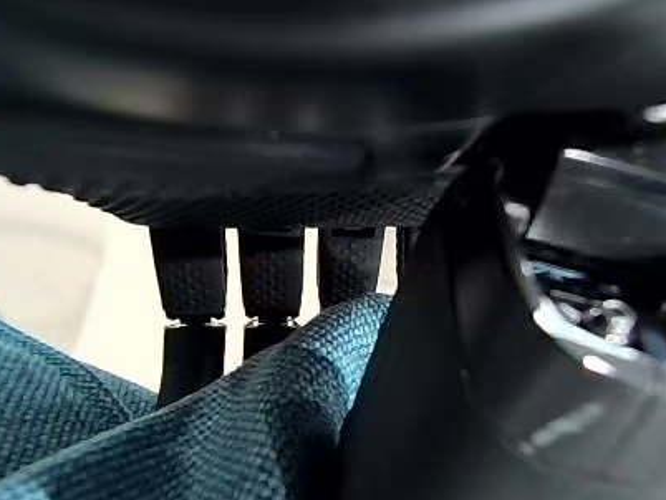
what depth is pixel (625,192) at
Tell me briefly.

Its depth is about 6.2 centimeters.

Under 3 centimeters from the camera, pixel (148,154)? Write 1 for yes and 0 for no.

0

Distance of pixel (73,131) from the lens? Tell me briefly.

Approximately 6.2 centimeters.

